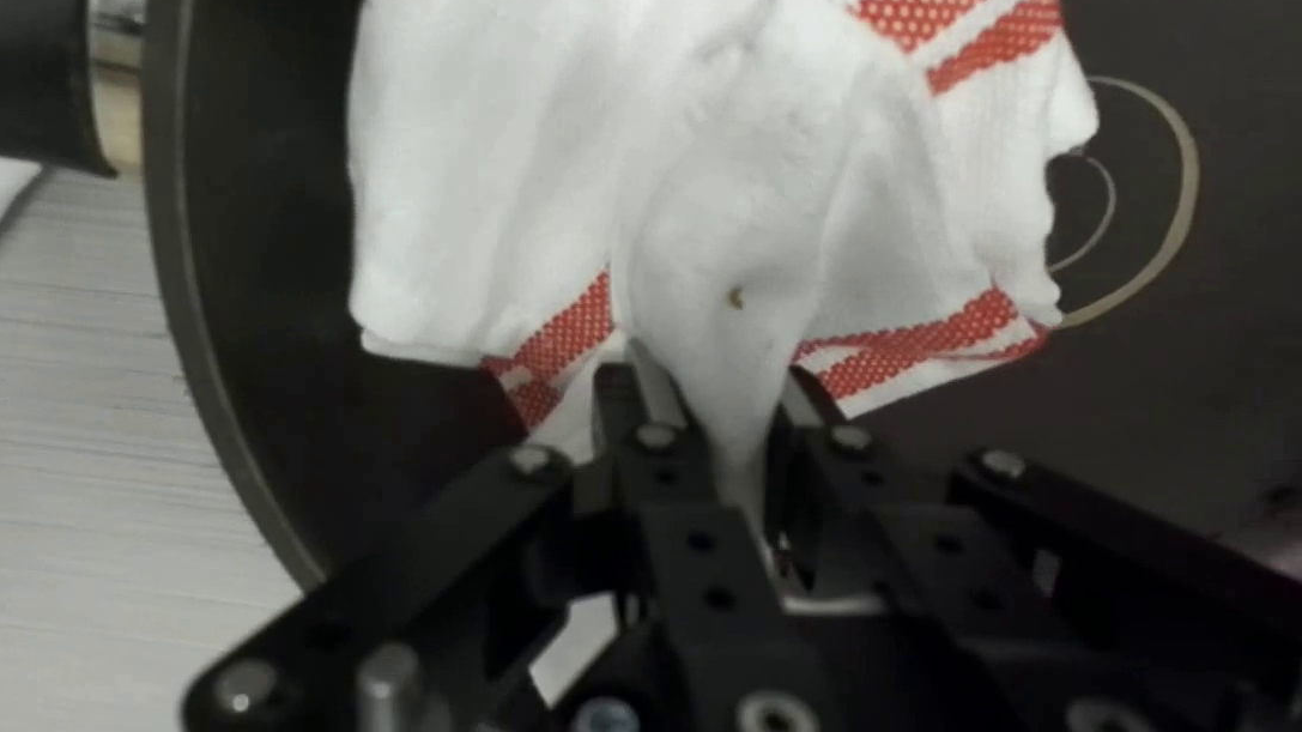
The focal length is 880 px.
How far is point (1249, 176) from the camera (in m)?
0.172
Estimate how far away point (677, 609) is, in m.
0.088
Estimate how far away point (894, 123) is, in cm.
13.9
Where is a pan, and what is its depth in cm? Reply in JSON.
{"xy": [90, 47], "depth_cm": 13.3}
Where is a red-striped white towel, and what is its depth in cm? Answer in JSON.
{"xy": [719, 92], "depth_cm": 13.9}
